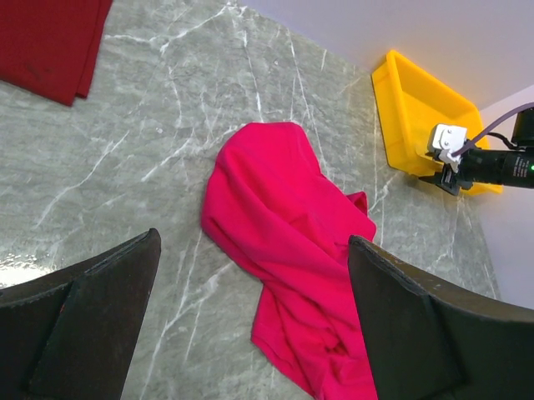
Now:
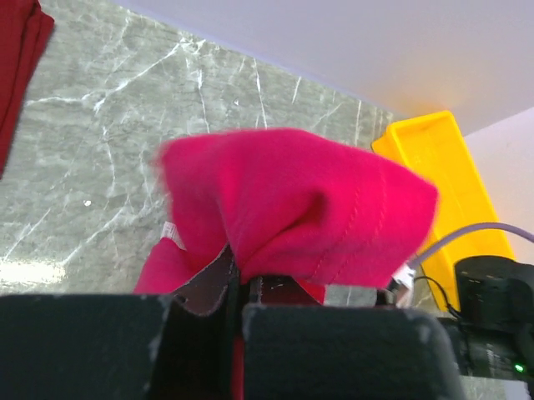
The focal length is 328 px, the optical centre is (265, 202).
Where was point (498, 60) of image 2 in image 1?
[500, 38]
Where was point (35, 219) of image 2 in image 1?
[117, 138]
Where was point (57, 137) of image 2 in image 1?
[132, 70]
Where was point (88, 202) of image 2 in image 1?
[160, 130]
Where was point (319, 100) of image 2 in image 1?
[343, 71]
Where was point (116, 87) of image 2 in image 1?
[177, 35]
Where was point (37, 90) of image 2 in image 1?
[112, 27]
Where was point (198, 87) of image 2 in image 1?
[244, 45]
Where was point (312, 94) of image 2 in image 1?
[336, 65]
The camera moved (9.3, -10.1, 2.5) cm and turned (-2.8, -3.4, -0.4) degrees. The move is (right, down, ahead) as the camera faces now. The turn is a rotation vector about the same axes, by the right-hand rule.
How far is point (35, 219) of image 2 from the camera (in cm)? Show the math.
Same point in image 1: (117, 138)
Lens distortion: small
Without the rotation = (117, 138) rotated by (2.8, 3.4, 0.4) degrees = (139, 122)
Shift in x = 139 - 35 = 104 px
Pixels from centre = 139 - 265 = -126 px
Depth = (focal length * move right - pixels from centre * move ahead) / shift = (328 * 9.3 - (-126) * 2.5) / 104 = (3050.4 - (-315)) / 104 = 3365.4 / 104 = 32.4 cm
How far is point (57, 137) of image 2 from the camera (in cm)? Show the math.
Same point in image 1: (132, 70)
Lens distortion: small
Without the rotation = (132, 70) rotated by (2.8, 3.4, 0.4) degrees = (153, 53)
Shift in x = 153 - 57 = 96 px
Pixels from centre = 153 - 265 = -112 px
Depth = (focal length * move right - pixels from centre * move ahead) / shift = (328 * 9.3 - (-112) * 2.5) / 96 = (3050.4 - (-280)) / 96 = 3330.4 / 96 = 34.7 cm
